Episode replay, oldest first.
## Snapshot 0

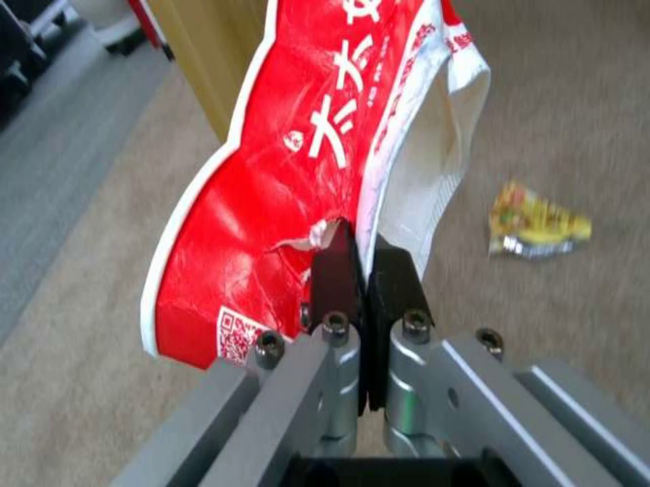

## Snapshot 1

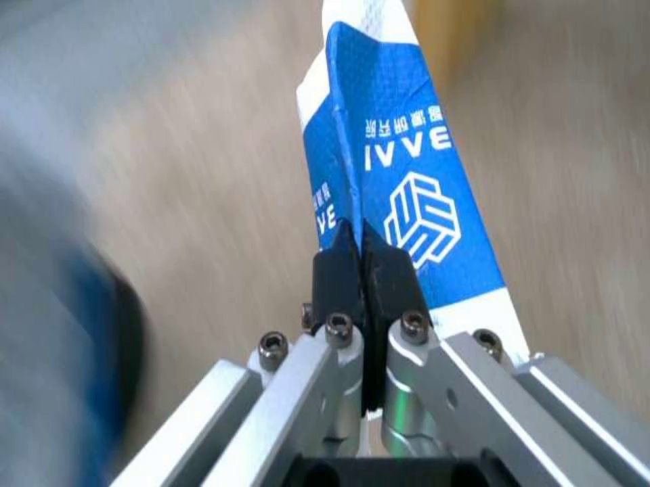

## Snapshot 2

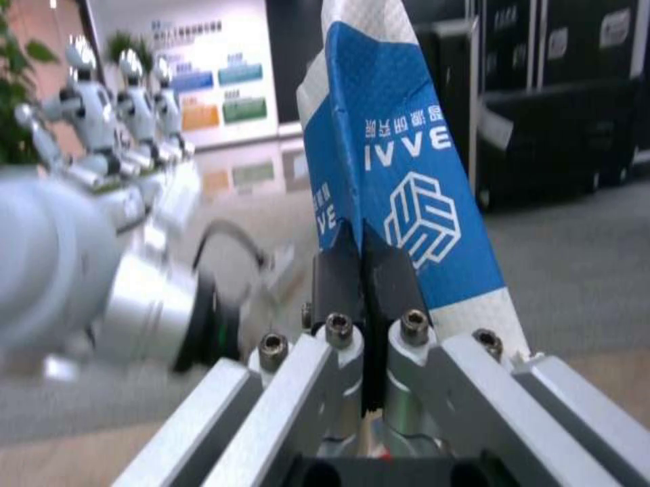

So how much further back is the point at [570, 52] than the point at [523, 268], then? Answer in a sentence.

The depth gap between the point at [523, 268] and the farther point at [570, 52] is 82.5 centimetres.

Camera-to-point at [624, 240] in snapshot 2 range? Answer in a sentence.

The image puts the point at [624, 240] in snapshot 2 at a depth of 135.5 centimetres.

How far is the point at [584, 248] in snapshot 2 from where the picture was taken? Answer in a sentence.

The scene depth at the point at [584, 248] in snapshot 2 is 135.0 centimetres.

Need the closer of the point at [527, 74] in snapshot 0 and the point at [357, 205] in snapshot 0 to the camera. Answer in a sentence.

Checking the point at [527, 74] in snapshot 0 against the point at [357, 205] in snapshot 0, the one with less depth is the point at [357, 205] in snapshot 0.

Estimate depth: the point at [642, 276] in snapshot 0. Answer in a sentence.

The range from the camera to the point at [642, 276] in snapshot 0 is 34.2 centimetres.

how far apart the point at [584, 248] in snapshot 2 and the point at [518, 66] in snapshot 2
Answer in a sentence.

From the point at [584, 248] in snapshot 2 to the point at [518, 66] in snapshot 2 it is 165.2 centimetres.

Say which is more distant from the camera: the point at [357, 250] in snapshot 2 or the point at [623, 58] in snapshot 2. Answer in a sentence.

Of the pair the point at [357, 250] in snapshot 2 and the point at [623, 58] in snapshot 2, the one farther out is the point at [623, 58] in snapshot 2.

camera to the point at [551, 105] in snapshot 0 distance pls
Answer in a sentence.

Along the camera's viewing axis, the point at [551, 105] in snapshot 0 is 49.6 centimetres out.

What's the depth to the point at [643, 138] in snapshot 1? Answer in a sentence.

From where the picture was taken, the point at [643, 138] in snapshot 1 is about 49.2 centimetres away.

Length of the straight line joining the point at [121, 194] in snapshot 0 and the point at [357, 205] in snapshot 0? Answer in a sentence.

The 3D distance between the point at [121, 194] in snapshot 0 and the point at [357, 205] in snapshot 0 comes to 89.2 centimetres.

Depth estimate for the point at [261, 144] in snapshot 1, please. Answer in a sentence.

The camera sees the point at [261, 144] in snapshot 1 at a depth of 61.3 centimetres.

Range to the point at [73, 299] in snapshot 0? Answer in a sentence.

Relative to the camera, the point at [73, 299] in snapshot 0 sits at a depth of 68.1 centimetres.

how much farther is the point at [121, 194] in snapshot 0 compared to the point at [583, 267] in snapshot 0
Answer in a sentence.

The camera's distance to the point at [121, 194] in snapshot 0 is greater than its distance to the point at [583, 267] in snapshot 0 by 47.7 centimetres.

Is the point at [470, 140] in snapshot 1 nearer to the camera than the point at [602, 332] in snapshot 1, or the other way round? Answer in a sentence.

When the point at [602, 332] in snapshot 1 and the point at [470, 140] in snapshot 1 are compared by distance to the camera, the closer is the point at [602, 332] in snapshot 1.

